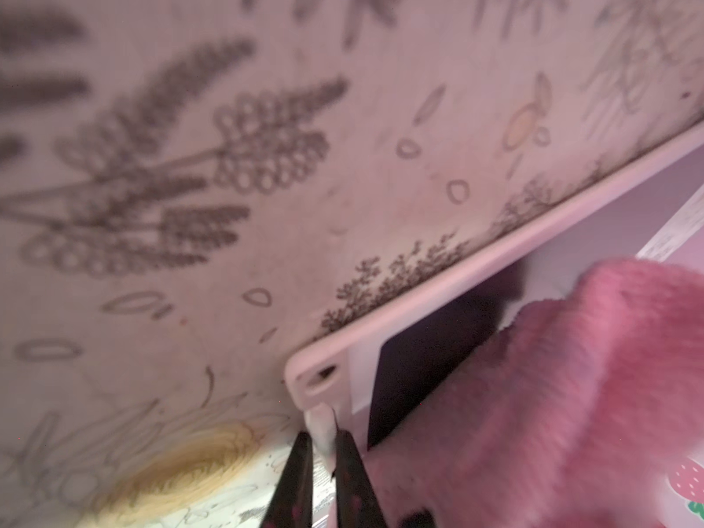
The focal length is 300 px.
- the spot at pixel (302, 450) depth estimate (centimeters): 8.0
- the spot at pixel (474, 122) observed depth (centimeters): 4.9
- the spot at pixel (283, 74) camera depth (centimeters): 3.3
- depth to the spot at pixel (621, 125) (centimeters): 7.4
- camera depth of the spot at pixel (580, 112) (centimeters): 6.2
